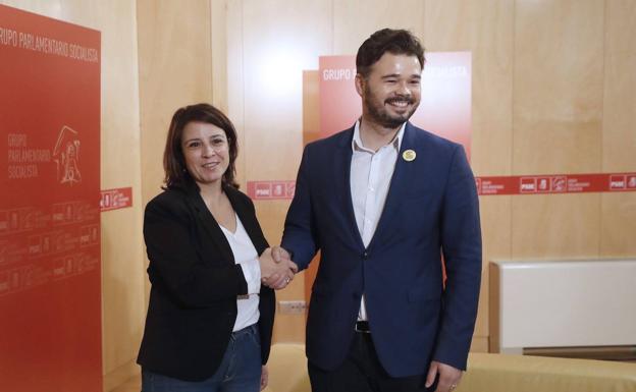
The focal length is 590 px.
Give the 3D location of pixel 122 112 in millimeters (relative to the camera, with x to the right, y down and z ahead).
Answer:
(-1410, -604, 4238)

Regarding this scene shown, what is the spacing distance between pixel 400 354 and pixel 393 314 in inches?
5.2

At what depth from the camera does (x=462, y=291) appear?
6.25ft

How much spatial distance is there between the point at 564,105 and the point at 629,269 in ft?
4.41

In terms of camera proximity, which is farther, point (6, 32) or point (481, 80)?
point (481, 80)

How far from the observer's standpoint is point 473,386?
132 inches

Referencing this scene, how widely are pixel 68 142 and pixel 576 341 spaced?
3.80 meters

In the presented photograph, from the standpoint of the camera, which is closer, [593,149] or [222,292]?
[222,292]

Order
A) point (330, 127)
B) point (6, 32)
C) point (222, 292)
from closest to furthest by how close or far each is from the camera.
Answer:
1. point (222, 292)
2. point (6, 32)
3. point (330, 127)

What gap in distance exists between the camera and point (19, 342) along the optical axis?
8.56ft

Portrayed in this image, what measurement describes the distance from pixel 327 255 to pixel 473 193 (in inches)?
20.9

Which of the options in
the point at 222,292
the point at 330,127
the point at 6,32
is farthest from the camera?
the point at 330,127

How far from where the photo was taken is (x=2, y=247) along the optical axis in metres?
2.52

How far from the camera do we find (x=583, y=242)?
4.67 metres

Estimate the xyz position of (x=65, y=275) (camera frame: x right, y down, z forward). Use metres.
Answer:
(-1.26, 0.40, 2.93)

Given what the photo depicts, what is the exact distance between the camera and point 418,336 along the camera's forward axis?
1.93m

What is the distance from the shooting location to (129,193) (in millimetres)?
4367

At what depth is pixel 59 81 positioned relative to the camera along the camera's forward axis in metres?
2.81

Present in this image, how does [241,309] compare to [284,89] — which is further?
[284,89]

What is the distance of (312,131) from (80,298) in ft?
7.26

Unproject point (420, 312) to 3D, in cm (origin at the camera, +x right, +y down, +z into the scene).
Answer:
(34, 38, 194)

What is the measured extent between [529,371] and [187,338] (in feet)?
7.11

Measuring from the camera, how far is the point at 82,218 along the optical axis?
302cm
